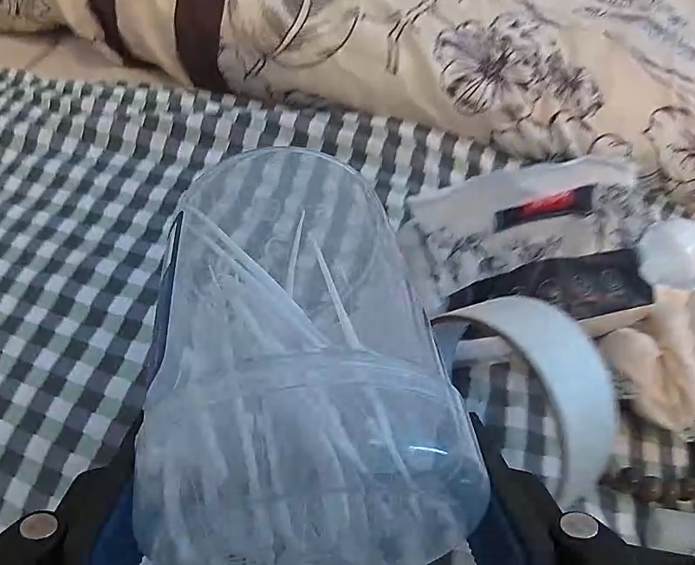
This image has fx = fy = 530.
Q: Depth estimate for the white plush toy at 691,316, please. A rough figure will do.
A: ~0.21 m
Q: Is the gap between the camera and the printed pouch at 535,246 smaller than 0.17 m? Reply YES or NO.
A: NO
Q: If I'm looking through this camera, how far away is the white tape roll at 570,377? A rough figure will do.
A: ~0.14 m
Q: Of the spot at 586,153 and the spot at 672,314, which is a longer way from the camera?
A: the spot at 586,153
Q: How far is the white plush toy at 691,316 to the printed pouch at 535,246? A rough figure will do.
A: ~0.08 m
